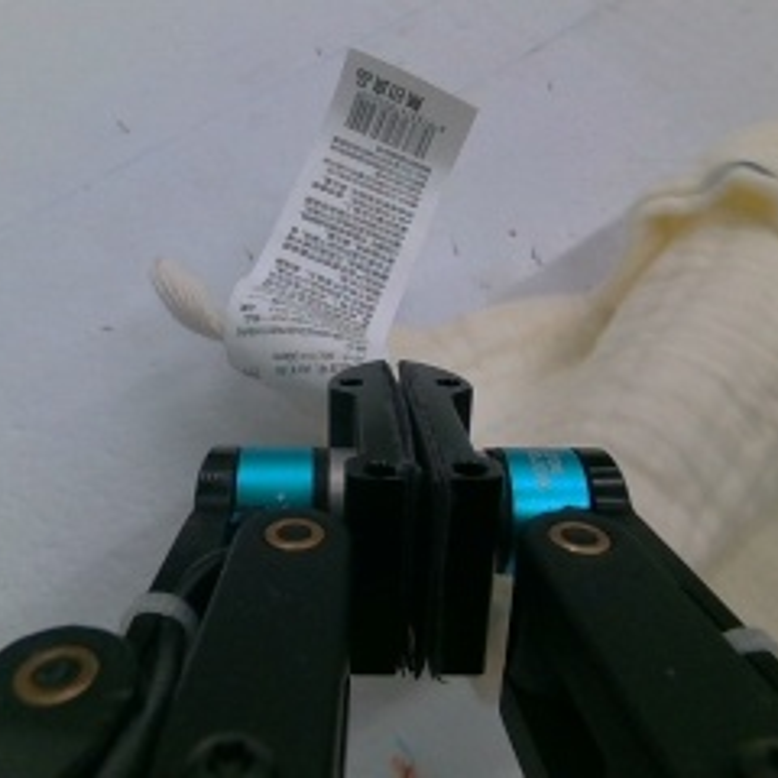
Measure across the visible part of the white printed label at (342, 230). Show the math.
True span: about 2.5 cm
Edges: (286, 203), (409, 263)
Apparent span = sqrt((409 - 286)^2 + (263 - 203)^2) = 137 px
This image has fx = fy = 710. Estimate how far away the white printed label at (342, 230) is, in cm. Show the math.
Distance from the camera = focal length * true span / apparent span = 710 * 2.5 / 137 = 13.0 cm
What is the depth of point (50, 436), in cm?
14.8
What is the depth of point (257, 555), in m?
0.069
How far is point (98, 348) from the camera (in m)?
0.159
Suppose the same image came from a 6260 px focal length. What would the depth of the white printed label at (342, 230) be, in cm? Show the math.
Distance from the camera = focal length * true span / apparent span = 6260 * 2.5 / 137 = 114.2 cm
